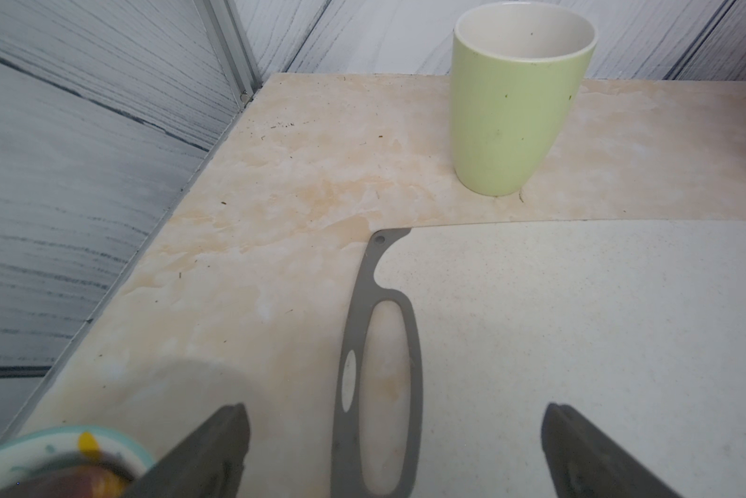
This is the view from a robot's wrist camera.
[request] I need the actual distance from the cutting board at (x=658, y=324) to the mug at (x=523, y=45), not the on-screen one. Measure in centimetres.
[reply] About 17.6 centimetres.
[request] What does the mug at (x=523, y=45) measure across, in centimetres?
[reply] About 6.8 centimetres.
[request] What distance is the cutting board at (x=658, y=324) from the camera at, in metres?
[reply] About 0.176 metres.
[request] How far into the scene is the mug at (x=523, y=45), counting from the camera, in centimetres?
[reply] About 20.8 centimetres.
